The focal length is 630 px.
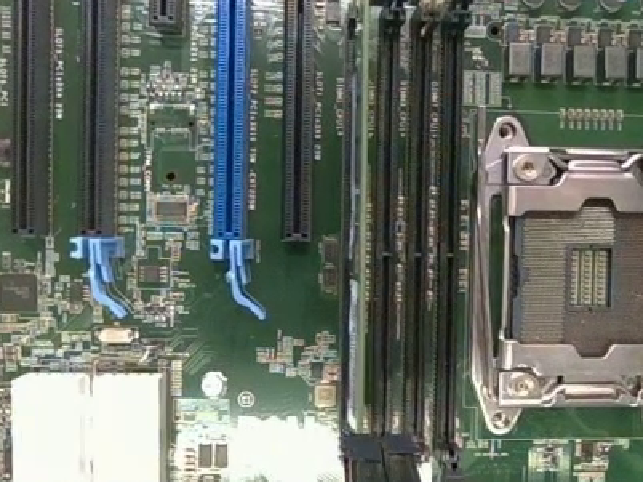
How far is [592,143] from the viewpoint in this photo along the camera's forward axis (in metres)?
0.204

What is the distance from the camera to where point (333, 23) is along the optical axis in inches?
8.00

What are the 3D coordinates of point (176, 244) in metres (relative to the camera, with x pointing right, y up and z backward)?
(-0.046, -0.001, -0.203)

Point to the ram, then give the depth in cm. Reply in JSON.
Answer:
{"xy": [360, 184], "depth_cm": 20.2}

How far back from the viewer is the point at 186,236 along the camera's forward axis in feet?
0.667

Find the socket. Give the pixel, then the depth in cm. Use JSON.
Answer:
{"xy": [586, 274], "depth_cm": 20.1}

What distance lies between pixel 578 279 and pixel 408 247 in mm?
57

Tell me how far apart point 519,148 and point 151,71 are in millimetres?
120

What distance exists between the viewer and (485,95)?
0.204 m

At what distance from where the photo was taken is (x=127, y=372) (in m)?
0.203

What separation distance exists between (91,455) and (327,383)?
0.247 ft

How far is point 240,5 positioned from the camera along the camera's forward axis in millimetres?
197

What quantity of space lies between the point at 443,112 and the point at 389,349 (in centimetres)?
7.8

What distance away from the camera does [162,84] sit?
20.3 cm

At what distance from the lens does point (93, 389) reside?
196mm

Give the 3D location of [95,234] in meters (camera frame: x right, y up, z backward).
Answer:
(-0.068, 0.002, -0.193)
